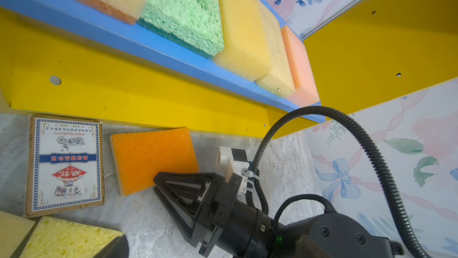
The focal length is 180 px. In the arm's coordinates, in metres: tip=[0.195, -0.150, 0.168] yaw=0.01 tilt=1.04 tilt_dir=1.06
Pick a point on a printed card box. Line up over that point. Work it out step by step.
Printed card box: pixel (65, 185)
Going straight down, the gripper lands at: (121, 232)
Gap right in the picture ≈ -0.064 m
Gap up in the picture ≈ 0.043 m
Picture right, in the arm's axes = (cos(yaw), sin(yaw)) = (cos(0.01), sin(0.01)) = (1.000, 0.010)
Picture up, in the arm's axes = (-sin(yaw), cos(yaw)) = (-0.010, 1.000)
Move = gap right × picture right + gap up × picture up = -0.064 × (1.000, 0.010) + 0.043 × (-0.010, 1.000) = (-0.064, 0.042) m
New position = tip + move = (0.195, -0.150) + (-0.064, 0.042) = (0.131, -0.108) m
Distance to move = √((-0.064)² + 0.042²) = 0.077 m
Already lined up (within 0.02 m)? 0.077 ≥ 0.02, so no
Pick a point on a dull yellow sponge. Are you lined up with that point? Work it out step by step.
Dull yellow sponge: pixel (244, 57)
Going straight down, the gripper lands at: (121, 232)
Gap right in the picture ≈ 0.039 m
Gap up in the picture ≈ 0.147 m
Picture right, in the arm's axes = (cos(yaw), sin(yaw)) = (cos(0.01), sin(0.01)) = (1.000, 0.010)
Picture up, in the arm's axes = (-sin(yaw), cos(yaw)) = (-0.010, 1.000)
Move = gap right × picture right + gap up × picture up = 0.039 × (1.000, 0.010) + 0.147 × (-0.010, 1.000) = (0.038, 0.147) m
New position = tip + move = (0.195, -0.150) + (0.038, 0.147) = (0.233, -0.003) m
Distance to move = √(0.038² + 0.147²) = 0.152 m
Lined up (within 0.02 m)? 0.152 ≥ 0.02, so no
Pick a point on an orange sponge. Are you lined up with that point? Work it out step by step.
Orange sponge: pixel (148, 153)
Going straight down, the gripper lands at: (121, 232)
Gap right in the picture ≈ 0.013 m
Gap up in the picture ≈ 0.090 m
Picture right, in the arm's axes = (cos(yaw), sin(yaw)) = (cos(0.01), sin(0.01)) = (1.000, 0.010)
Picture up, in the arm's axes = (-sin(yaw), cos(yaw)) = (-0.010, 1.000)
Move = gap right × picture right + gap up × picture up = 0.013 × (1.000, 0.010) + 0.090 × (-0.010, 1.000) = (0.012, 0.090) m
New position = tip + move = (0.195, -0.150) + (0.012, 0.090) = (0.207, -0.060) m
Distance to move = √(0.012² + 0.090²) = 0.091 m
Lined up (within 0.02 m)? 0.091 ≥ 0.02, so no
